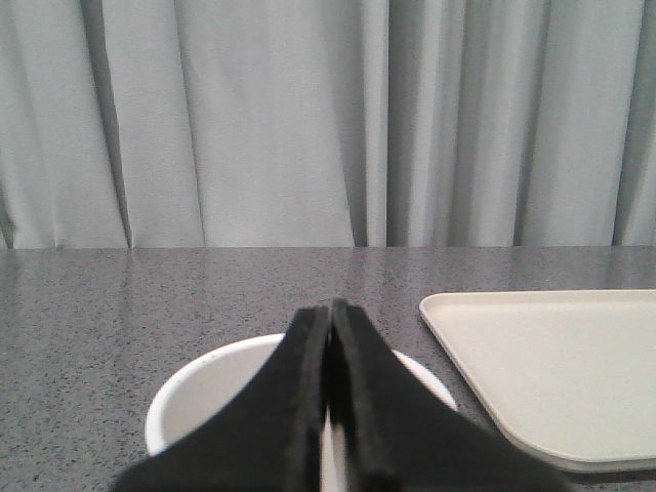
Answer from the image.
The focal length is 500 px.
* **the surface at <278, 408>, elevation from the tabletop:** 5.3 inches.
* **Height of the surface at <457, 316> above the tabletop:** 0.0 inches.
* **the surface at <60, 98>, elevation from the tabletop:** 6.9 inches.
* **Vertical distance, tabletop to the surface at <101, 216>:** 1.6 inches.
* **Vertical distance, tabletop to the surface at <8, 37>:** 9.5 inches.
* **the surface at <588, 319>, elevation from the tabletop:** 0.0 inches.
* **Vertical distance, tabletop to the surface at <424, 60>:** 9.1 inches.
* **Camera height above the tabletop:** 7.1 inches.
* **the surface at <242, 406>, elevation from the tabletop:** 5.3 inches.
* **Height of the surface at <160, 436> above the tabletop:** 3.1 inches.
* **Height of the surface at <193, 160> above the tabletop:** 4.3 inches.
